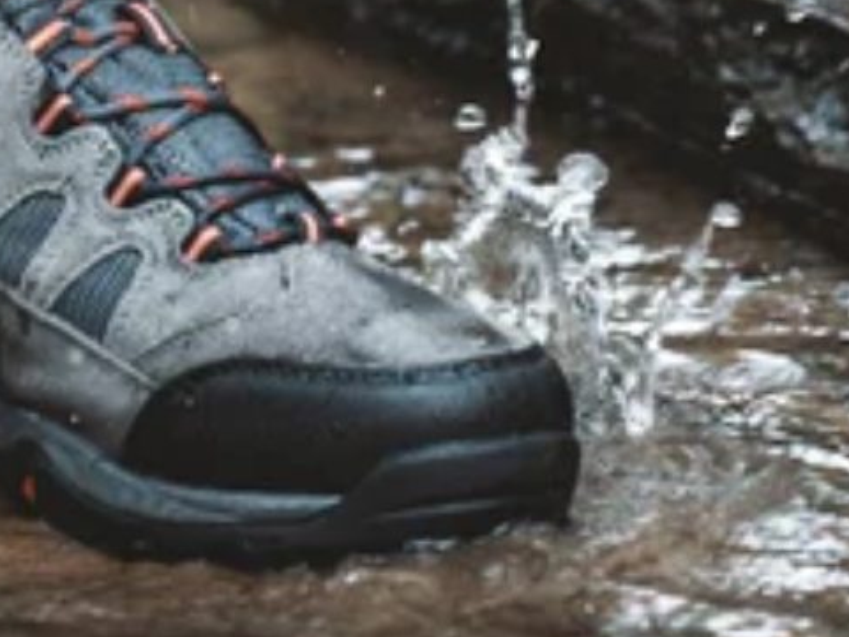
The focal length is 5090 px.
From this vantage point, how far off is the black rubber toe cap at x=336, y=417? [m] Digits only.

1.36

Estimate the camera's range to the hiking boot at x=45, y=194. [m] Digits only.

1.42

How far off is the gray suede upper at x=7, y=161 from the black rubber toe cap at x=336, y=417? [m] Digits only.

0.13

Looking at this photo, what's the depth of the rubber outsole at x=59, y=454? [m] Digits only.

1.40

